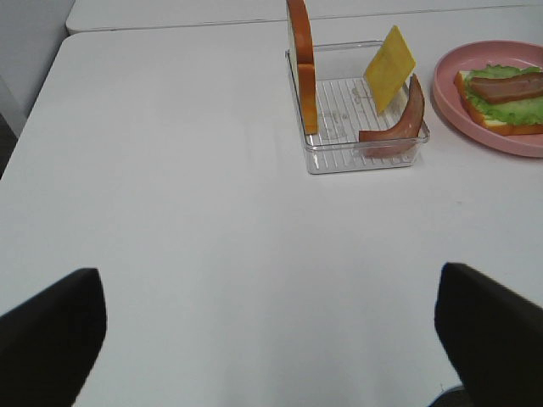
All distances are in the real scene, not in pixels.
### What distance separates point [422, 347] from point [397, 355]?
23 millimeters.

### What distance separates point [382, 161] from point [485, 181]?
113 millimeters.

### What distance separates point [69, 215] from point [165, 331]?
174 millimeters.

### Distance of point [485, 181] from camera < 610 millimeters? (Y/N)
Y.

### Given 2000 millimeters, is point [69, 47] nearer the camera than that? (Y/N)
Y.

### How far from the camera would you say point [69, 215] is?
446 millimeters.

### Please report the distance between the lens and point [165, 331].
363 millimeters.

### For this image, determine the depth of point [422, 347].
349 millimeters.

